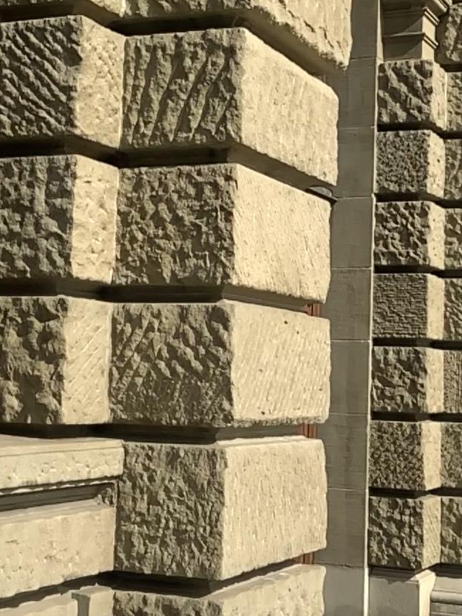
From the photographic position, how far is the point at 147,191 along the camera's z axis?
171 inches

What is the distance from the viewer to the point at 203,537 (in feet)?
14.2

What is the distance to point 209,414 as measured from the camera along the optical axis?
14.2 ft

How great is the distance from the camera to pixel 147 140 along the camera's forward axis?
436 cm

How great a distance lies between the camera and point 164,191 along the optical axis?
14.3 feet

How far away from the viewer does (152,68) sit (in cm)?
438

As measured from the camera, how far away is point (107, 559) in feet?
14.1

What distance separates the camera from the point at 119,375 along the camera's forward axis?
4296mm
